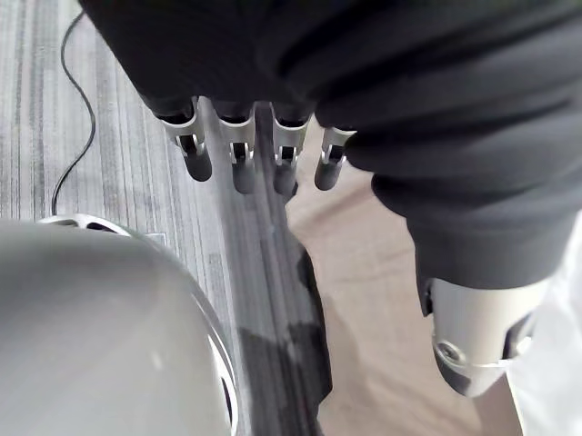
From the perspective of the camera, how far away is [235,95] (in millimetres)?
83

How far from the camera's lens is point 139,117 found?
629 mm

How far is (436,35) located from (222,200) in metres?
0.645

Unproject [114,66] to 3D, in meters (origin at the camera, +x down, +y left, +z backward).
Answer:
(-0.368, 0.425, -0.636)

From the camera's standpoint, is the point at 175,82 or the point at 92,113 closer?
the point at 175,82

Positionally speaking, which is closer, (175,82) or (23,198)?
(175,82)

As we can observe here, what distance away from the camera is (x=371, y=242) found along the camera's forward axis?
1.390 ft

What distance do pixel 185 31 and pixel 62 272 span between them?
4.59 inches

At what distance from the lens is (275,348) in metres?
0.607

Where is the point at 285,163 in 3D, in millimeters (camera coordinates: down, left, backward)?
(-40, 8, -172)

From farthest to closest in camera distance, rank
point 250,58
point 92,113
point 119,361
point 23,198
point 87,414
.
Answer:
1. point 92,113
2. point 23,198
3. point 119,361
4. point 87,414
5. point 250,58

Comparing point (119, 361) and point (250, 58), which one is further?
point (119, 361)

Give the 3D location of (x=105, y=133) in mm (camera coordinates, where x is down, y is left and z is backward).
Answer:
(-198, 413, -593)

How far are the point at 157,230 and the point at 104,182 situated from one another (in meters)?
0.144

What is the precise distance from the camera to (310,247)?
0.577m

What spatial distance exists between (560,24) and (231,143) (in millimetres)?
144

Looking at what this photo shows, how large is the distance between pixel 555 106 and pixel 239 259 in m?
0.621

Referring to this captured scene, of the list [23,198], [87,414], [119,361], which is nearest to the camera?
[87,414]

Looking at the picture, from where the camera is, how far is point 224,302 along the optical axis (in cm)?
59.4

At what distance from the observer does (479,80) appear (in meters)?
0.042

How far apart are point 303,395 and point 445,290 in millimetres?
637

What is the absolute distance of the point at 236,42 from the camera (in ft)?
0.202

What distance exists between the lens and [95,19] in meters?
0.065
